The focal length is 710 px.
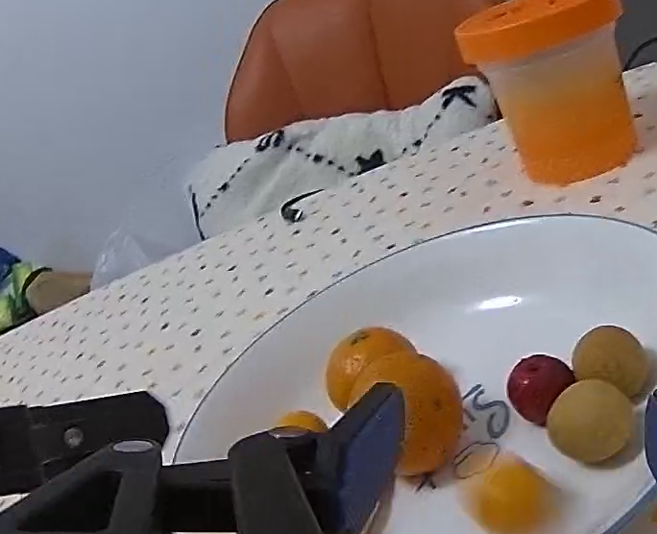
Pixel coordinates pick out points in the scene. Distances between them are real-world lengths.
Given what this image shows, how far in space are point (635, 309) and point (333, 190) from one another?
0.378 m

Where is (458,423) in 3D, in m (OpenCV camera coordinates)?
(0.044, 0.054, 0.243)

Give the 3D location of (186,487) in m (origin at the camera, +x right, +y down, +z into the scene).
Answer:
(-0.021, 0.030, 0.094)

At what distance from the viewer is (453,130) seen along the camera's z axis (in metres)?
0.846

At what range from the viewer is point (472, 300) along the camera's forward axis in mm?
312

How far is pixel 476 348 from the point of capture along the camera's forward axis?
0.969ft

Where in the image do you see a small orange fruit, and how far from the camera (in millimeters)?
[510, 495], 201 millimeters

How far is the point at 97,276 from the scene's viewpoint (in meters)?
1.773

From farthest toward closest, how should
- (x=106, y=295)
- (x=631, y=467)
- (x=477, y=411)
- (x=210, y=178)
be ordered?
(x=210, y=178), (x=106, y=295), (x=477, y=411), (x=631, y=467)

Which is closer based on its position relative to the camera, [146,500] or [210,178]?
[146,500]

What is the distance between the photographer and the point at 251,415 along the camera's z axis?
0.299 meters

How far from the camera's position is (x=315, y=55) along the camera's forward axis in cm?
103.6

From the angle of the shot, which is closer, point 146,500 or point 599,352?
point 146,500

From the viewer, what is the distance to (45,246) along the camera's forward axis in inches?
79.72

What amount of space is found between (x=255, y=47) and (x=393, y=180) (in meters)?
0.597

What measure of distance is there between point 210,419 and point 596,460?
0.516ft

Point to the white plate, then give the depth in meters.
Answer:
(595, 246), 0.272 meters

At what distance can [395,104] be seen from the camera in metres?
1.021

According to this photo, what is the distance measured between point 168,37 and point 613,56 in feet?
5.115
